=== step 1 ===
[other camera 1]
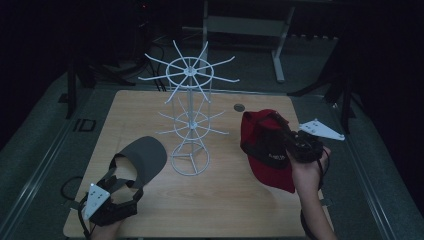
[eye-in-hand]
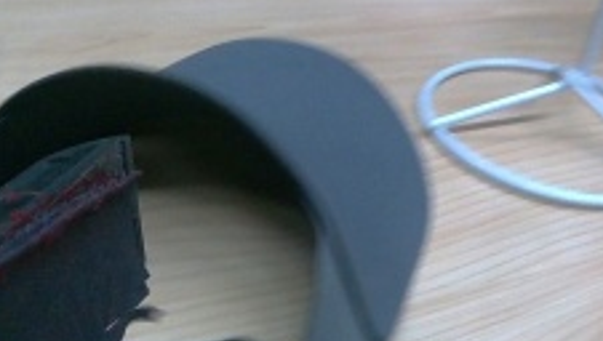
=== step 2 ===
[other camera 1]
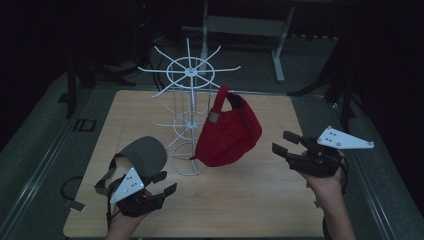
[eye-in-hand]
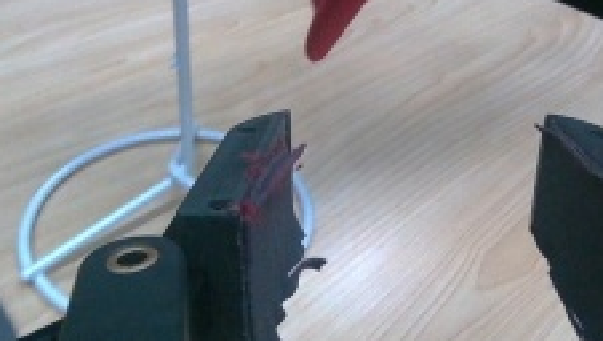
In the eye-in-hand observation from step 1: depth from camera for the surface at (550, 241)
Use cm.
22.7 centimeters.
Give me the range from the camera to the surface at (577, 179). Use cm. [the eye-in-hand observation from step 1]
25.9 centimeters.
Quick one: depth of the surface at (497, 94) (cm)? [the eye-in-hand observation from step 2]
40.9 centimeters.
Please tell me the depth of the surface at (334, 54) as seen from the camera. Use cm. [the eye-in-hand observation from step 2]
43.9 centimeters.
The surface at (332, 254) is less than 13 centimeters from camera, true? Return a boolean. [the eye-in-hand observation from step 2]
False
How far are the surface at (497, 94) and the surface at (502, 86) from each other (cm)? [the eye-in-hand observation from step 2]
1.4 centimeters.
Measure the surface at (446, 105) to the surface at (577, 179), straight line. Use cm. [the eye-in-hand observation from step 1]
8.1 centimeters.
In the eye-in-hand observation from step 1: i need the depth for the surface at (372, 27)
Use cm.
38.6 centimeters.
